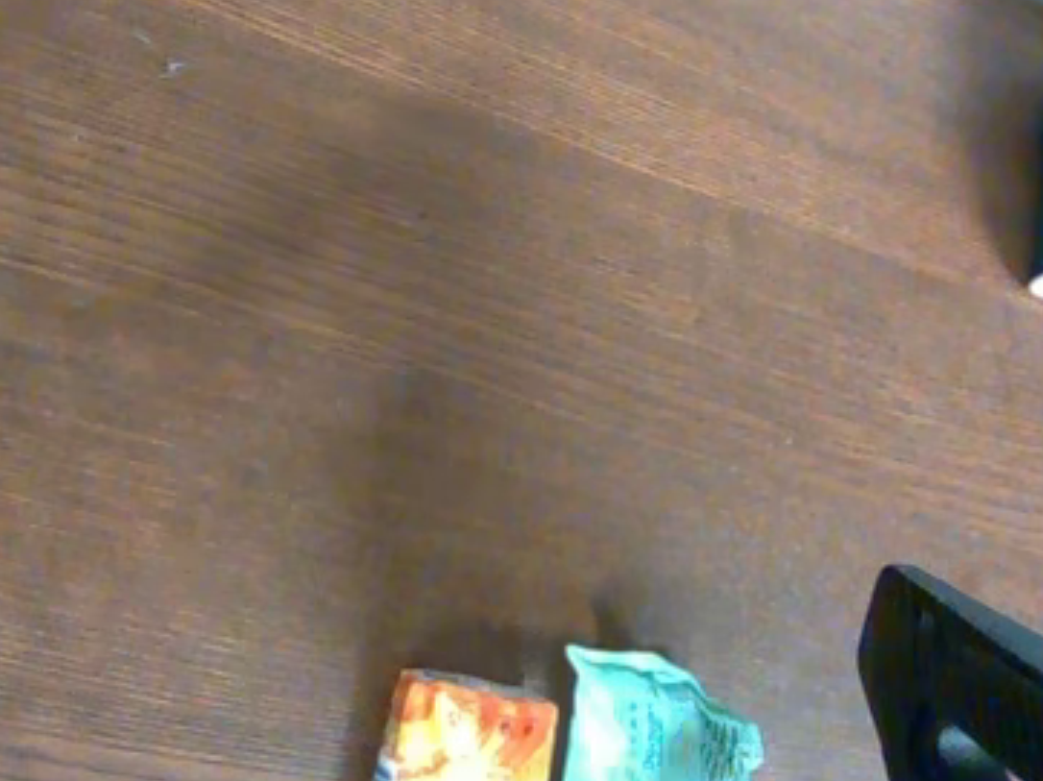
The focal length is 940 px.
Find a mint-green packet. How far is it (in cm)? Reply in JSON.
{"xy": [658, 742], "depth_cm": 30.5}
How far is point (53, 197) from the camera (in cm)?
31.8
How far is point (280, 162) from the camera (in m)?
0.339
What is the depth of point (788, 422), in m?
0.381
